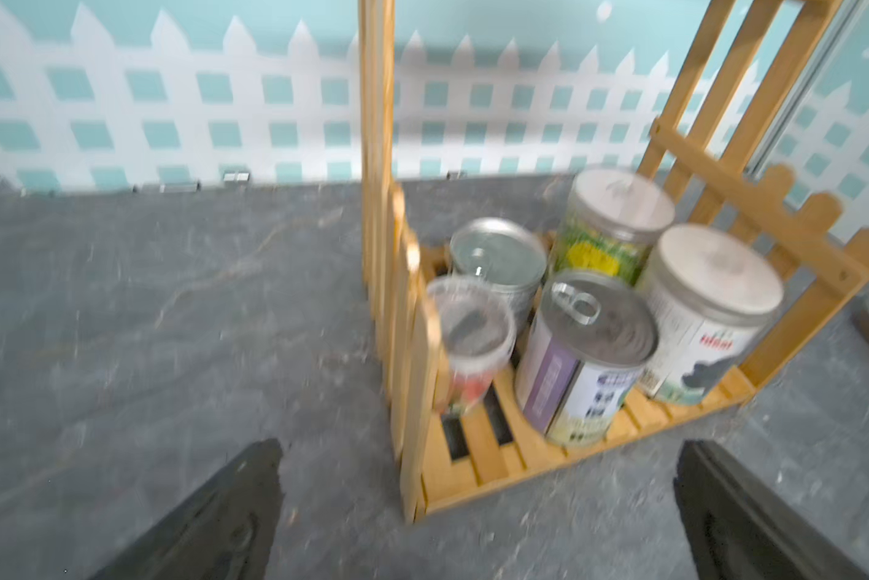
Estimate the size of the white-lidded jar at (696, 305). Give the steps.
Real size ≈ 12.5 cm
Endpoints: (641, 389), (740, 241)
Size in pixels = √((740 − 641)² + (389 − 241)²) = 178 px
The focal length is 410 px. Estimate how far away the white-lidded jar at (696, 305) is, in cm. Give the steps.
Distance = focal length × real size / size in pixels = 410 × 12.5 / 178 = 28.8 cm
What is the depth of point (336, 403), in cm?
29.4
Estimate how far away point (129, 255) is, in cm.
36.2
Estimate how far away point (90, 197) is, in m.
0.408
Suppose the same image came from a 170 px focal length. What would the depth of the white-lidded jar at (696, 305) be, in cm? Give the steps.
Distance = focal length × real size / size in pixels = 170 × 12.5 / 178 = 11.9 cm
